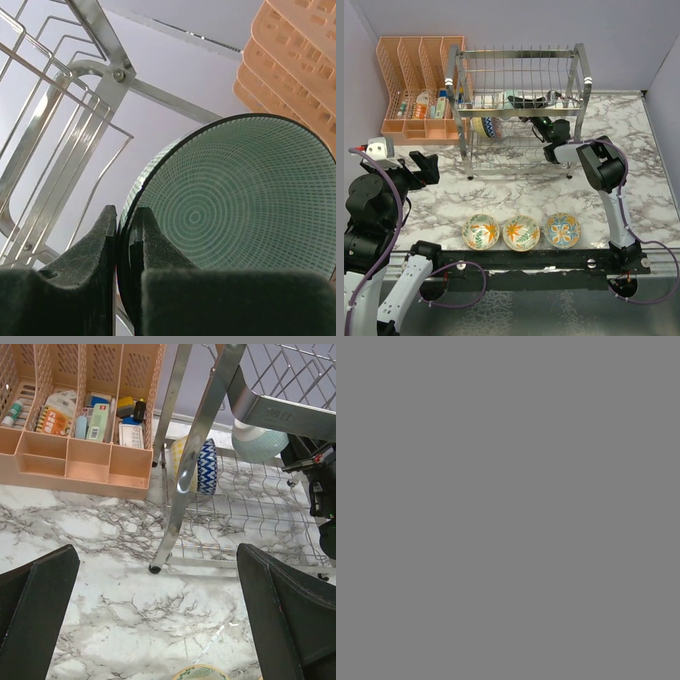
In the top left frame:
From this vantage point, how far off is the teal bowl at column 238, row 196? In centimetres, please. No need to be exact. 18 centimeters or so.
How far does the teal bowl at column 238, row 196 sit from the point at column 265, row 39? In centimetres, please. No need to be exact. I'd say 29 centimeters.
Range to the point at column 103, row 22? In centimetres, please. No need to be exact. It's 23 centimeters away.
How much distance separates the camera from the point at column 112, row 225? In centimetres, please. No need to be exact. I'd say 11 centimeters.
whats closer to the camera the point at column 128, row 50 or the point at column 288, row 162 The point at column 288, row 162.
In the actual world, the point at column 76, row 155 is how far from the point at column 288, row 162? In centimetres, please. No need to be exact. I'd say 20 centimeters.
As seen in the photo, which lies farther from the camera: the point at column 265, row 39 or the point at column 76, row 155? Farther: the point at column 265, row 39
